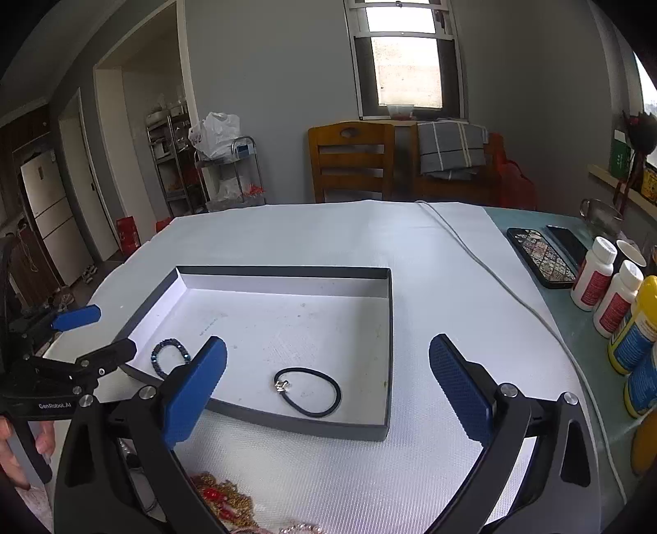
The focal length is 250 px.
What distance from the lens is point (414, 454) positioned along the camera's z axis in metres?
0.141

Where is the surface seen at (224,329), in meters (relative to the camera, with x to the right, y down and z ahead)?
(-0.116, 0.068, 0.268)

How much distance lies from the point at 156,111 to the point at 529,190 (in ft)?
9.449

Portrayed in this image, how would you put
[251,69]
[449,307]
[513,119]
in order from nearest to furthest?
[449,307] < [513,119] < [251,69]

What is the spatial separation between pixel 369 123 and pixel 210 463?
1188 millimetres

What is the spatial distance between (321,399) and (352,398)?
0.025m

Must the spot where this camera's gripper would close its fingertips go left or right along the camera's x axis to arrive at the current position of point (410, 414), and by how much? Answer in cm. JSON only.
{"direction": "right", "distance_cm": 6.6}

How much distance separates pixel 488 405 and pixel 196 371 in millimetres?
100

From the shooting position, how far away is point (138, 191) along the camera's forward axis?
1843mm

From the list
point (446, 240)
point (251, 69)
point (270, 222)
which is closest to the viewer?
point (446, 240)

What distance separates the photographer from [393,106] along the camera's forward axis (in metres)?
0.981

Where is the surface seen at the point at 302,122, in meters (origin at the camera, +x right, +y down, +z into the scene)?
(-0.113, -0.720, 1.087)

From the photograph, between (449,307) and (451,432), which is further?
(449,307)

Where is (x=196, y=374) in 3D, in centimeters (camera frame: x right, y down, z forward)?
(-4.7, 3.8, 7.8)

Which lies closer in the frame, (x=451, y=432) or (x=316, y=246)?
(x=451, y=432)

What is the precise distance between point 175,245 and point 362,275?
0.427 meters

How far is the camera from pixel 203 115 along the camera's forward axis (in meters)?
1.135

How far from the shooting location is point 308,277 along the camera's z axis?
11.29 inches

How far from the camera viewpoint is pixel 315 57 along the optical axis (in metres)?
0.870

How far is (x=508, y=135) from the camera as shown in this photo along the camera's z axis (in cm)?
77.9

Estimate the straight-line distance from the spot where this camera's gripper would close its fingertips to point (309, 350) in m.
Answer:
0.114

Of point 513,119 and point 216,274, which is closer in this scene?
point 216,274

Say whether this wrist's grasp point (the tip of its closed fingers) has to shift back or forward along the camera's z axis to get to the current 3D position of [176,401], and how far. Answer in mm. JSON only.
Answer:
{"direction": "back", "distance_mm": 67}

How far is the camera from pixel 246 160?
3.700ft

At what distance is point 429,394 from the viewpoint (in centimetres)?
18.1

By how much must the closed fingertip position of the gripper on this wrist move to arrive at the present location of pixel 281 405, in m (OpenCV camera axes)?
(-0.038, 0.078, 0.059)

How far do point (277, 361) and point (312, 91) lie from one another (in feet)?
3.953
